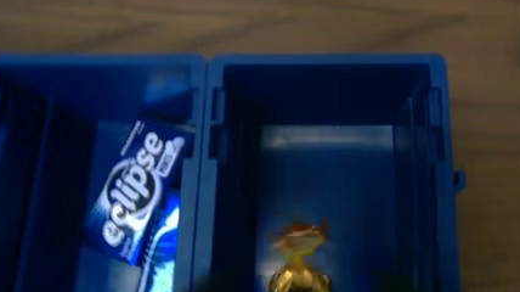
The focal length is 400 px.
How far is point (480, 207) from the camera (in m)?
0.235
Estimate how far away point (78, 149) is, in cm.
22.7
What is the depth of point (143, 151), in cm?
21.5
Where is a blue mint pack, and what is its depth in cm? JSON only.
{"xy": [146, 168], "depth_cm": 21.2}
